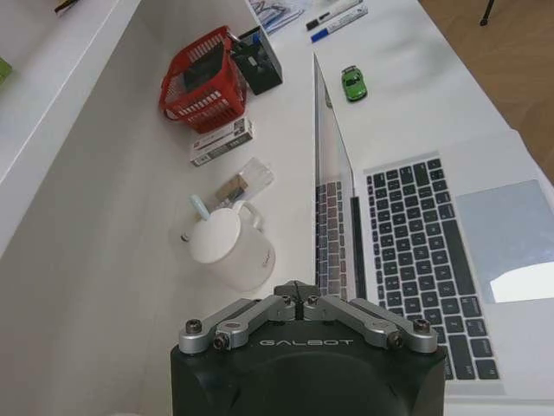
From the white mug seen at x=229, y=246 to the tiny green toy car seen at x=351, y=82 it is 400 mm.
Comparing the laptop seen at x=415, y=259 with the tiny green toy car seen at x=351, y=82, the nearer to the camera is the laptop.
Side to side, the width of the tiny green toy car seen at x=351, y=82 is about 38 mm.
